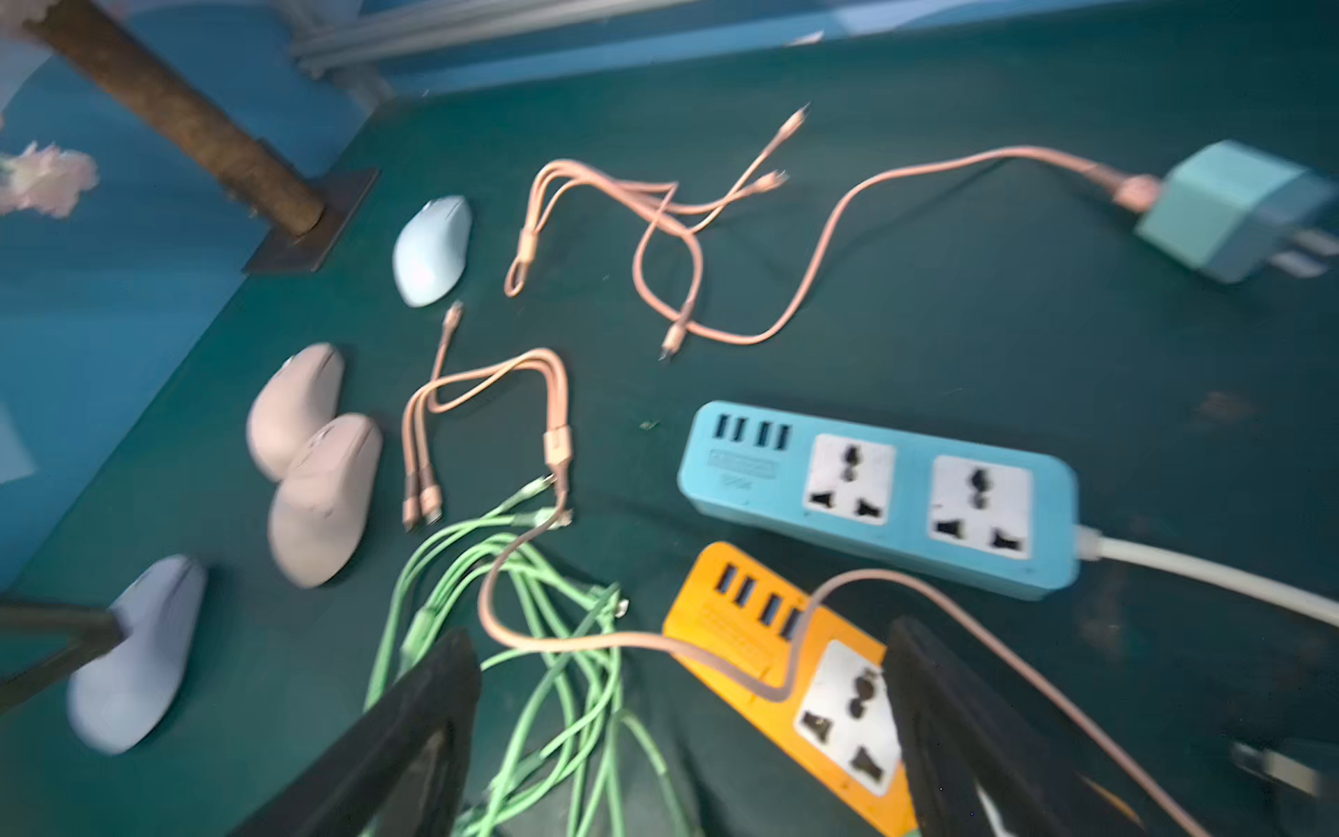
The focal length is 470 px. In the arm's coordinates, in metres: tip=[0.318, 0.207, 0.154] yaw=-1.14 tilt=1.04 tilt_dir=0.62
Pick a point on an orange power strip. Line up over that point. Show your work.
Orange power strip: pixel (736, 608)
Going straight down, the gripper lands at: (758, 680)
Error right in the image: about -0.007 m
Error up in the image: about 0.025 m
Image right, in the arm's axes = (cos(yaw), sin(yaw)) = (cos(-1.14), sin(-1.14)) = (0.418, -0.909)
Image up, in the arm's axes = (-sin(yaw), cos(yaw)) = (0.909, 0.418)
Move = error right * image right + error up * image up = -0.007 * (0.418, -0.909) + 0.025 * (0.909, 0.418) = (0.020, 0.017) m
Goal = tip + move = (0.318, 0.207) + (0.020, 0.017) = (0.338, 0.224) m
Length of the move = sqrt(0.020^2 + 0.017^2) = 0.026 m
Lined up to begin with (within 0.02 m)? 0.026 >= 0.02, so no
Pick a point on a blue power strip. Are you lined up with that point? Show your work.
Blue power strip: pixel (964, 513)
Going straight down, the gripper lands at: (758, 680)
Error right in the image: about 0.090 m
Error up in the image: about 0.057 m
Image right, in the arm's axes = (cos(yaw), sin(yaw)) = (cos(-1.14), sin(-1.14)) = (0.418, -0.909)
Image up, in the arm's axes = (-sin(yaw), cos(yaw)) = (0.909, 0.418)
Move = error right * image right + error up * image up = 0.090 * (0.418, -0.909) + 0.057 * (0.909, 0.418) = (0.089, -0.058) m
Goal = tip + move = (0.318, 0.207) + (0.089, -0.058) = (0.407, 0.149) m
Length of the move = sqrt(0.089^2 + (-0.058)^2) = 0.106 m
Lined up (within 0.02 m)? 0.106 >= 0.02, so no
